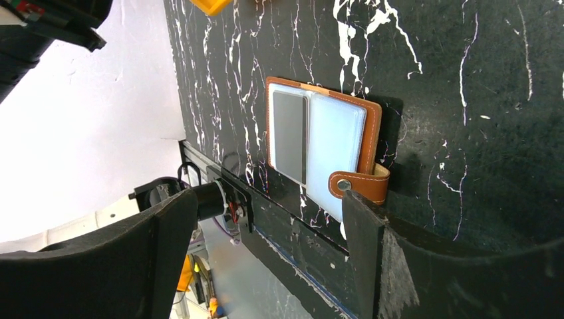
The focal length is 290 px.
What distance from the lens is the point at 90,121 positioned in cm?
64.7

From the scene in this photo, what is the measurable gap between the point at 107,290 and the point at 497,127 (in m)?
0.173

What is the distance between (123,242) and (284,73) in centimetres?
24.3

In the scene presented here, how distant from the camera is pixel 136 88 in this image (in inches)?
26.60

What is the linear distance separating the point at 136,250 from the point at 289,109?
8.26 inches

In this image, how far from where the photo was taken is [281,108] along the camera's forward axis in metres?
0.286

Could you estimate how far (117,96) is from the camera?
661mm

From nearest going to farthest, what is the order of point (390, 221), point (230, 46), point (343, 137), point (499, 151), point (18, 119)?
point (390, 221) < point (499, 151) < point (343, 137) < point (230, 46) < point (18, 119)

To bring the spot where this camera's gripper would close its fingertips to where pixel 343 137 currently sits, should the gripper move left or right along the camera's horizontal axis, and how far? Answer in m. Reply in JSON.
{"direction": "right", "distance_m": 0.053}

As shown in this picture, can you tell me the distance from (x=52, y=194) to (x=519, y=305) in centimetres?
82.0

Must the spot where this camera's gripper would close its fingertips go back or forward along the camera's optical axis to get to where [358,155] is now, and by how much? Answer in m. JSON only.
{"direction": "forward", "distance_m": 0.057}

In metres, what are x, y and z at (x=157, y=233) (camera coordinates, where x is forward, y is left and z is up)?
(0.104, 0.045, -0.026)

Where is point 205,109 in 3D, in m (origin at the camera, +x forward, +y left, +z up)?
(0.541, 0.145, 0.099)

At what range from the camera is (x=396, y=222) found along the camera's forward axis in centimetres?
9.7

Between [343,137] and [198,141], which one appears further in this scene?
[198,141]

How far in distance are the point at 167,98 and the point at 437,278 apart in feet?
2.477

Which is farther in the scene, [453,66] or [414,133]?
[414,133]

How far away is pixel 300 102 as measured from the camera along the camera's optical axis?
258mm

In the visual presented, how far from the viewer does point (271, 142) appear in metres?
0.321

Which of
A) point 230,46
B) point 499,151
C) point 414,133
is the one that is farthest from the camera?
point 230,46

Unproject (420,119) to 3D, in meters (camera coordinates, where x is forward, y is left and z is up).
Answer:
(0.176, -0.084, 0.026)

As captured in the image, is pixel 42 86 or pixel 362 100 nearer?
pixel 362 100

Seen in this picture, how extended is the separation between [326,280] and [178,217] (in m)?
0.232

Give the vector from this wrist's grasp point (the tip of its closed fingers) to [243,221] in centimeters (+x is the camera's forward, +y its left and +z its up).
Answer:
(33.5, 5.8, -8.2)

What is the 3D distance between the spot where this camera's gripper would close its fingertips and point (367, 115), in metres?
0.093

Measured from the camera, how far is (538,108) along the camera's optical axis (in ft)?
0.413

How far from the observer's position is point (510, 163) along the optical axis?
13.9 cm
